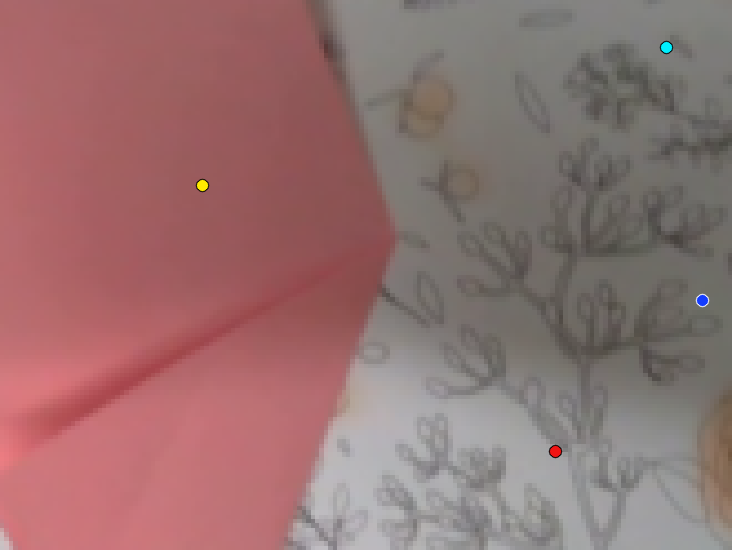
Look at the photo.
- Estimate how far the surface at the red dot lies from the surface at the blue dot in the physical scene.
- Approximately 4.4cm.
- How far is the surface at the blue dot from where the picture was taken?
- I'd say 19.2cm.
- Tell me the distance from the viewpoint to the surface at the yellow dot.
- It's roughly 18.4cm from the lens.
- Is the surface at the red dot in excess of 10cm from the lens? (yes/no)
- Yes
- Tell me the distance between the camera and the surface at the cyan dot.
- Its depth is about 19.5cm.
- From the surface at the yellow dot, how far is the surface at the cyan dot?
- Close to 10.3cm.
